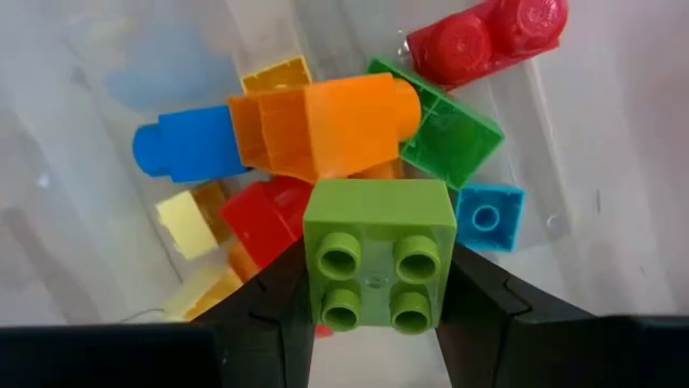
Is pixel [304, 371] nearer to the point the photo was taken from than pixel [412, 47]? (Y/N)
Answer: Y
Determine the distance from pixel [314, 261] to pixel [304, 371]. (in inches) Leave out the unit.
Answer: 1.0
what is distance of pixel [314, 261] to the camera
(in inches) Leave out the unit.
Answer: 3.1
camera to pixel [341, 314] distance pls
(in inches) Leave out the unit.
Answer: 3.4
